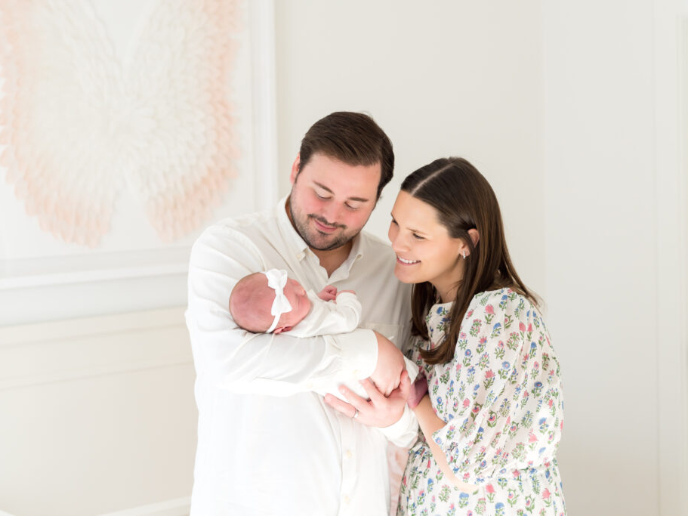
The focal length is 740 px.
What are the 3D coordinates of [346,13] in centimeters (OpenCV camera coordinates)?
(1, -88, 268)

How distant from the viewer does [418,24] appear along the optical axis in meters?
2.88

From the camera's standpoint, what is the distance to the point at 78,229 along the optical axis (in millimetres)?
2106

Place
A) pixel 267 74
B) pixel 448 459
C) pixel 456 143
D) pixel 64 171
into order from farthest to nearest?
1. pixel 456 143
2. pixel 267 74
3. pixel 64 171
4. pixel 448 459

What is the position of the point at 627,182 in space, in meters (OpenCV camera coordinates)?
(1.13, -0.30, 2.95)

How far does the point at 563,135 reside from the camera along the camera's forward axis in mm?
3209

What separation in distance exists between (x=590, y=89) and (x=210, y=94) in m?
1.64

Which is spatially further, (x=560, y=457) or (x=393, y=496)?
(x=560, y=457)

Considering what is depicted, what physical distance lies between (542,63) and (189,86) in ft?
5.60

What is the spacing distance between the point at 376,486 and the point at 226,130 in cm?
125

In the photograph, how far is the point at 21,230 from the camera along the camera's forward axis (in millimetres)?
2001

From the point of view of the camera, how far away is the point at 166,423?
2.27 m

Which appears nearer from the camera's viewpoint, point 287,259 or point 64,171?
point 287,259

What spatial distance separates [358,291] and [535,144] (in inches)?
71.0

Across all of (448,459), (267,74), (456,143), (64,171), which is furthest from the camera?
(456,143)

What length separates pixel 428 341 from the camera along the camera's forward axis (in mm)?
1786

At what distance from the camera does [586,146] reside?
3.11 m

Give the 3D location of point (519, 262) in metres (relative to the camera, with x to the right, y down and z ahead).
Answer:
(0.76, 0.02, 3.22)

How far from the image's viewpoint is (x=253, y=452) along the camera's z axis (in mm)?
1536

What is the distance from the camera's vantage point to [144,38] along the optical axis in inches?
85.8

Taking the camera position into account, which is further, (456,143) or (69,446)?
(456,143)

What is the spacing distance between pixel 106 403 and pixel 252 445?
79 cm

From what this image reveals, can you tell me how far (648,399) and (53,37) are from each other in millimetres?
2471
